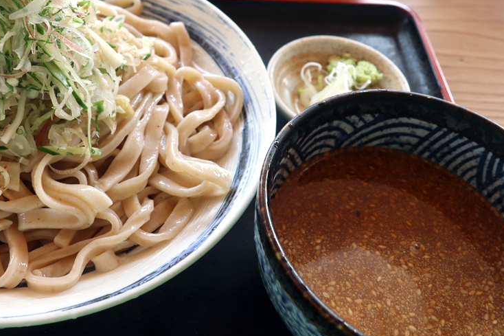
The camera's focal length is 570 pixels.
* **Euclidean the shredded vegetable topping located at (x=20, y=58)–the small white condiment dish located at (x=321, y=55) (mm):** 211
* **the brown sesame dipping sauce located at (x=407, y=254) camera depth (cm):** 24.6
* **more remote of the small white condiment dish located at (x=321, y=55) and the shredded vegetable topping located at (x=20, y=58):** small white condiment dish
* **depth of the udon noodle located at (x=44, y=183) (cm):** 28.0
